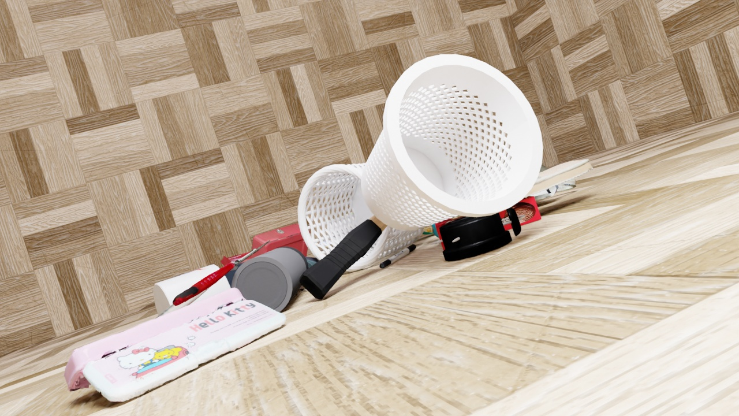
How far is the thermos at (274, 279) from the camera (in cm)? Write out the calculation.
Edges: (238, 266), (298, 290)
Physical size across the view ≈ 10.1 cm
Size in pixels = √((298 - 238)² + (290 - 266)²) = 65 px
Focal length ≈ 530 px
Depth = focal length · physical size / size in pixels = 530 · 10.1 / 65 = 82.4 cm
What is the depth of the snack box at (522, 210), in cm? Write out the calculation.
Edges: (437, 236), (538, 208)
Physical size across the view ≈ 17.0 cm
Size in pixels = √((538 - 437)² + (236 - 208)²) = 105 px
Depth = focal length · physical size / size in pixels = 530 · 17.0 / 105 = 85.8 cm
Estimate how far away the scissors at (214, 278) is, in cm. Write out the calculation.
Edges: (159, 315), (269, 241)
Physical size across the view ≈ 17.7 cm
Size in pixels = √((269 - 159)² + (315 - 241)²) = 133 px
Depth = focal length · physical size / size in pixels = 530 · 17.7 / 133 = 70.5 cm
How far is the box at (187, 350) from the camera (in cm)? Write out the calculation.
Edges: (68, 389), (272, 309)
Physical size across the view ≈ 23.8 cm
Size in pixels = √((272 - 68)² + (389 - 309)²) = 219 px
Depth = focal length · physical size / size in pixels = 530 · 23.8 / 219 = 57.6 cm
